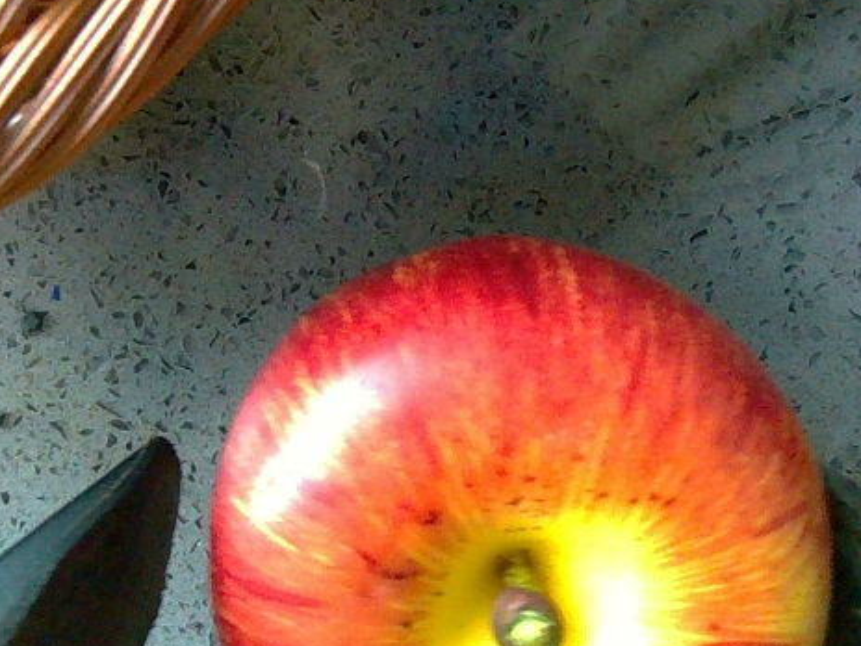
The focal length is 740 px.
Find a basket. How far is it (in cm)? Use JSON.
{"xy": [6, 0], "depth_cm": 5.9}
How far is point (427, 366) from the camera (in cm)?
6.8
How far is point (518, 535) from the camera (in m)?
0.069
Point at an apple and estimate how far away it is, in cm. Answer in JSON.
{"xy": [522, 498], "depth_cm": 6.7}
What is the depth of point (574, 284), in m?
0.072
